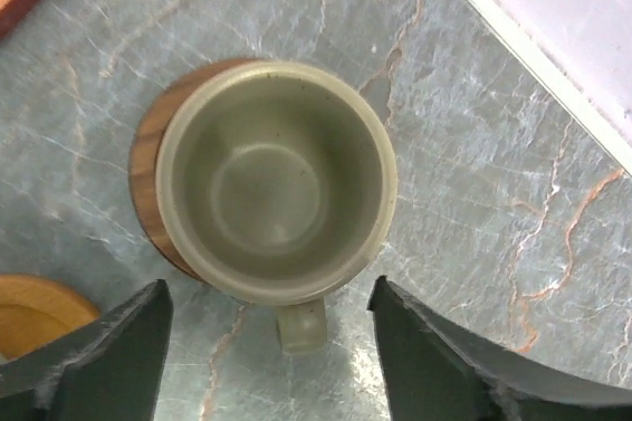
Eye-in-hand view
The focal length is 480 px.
What's the spacing between the jaw tips and the brown coaster at [17, 311]? [cm]
Answer: 10.2 cm
What's the spacing between the jaw tips and the tan mug? [cm]
Answer: 4.9 cm
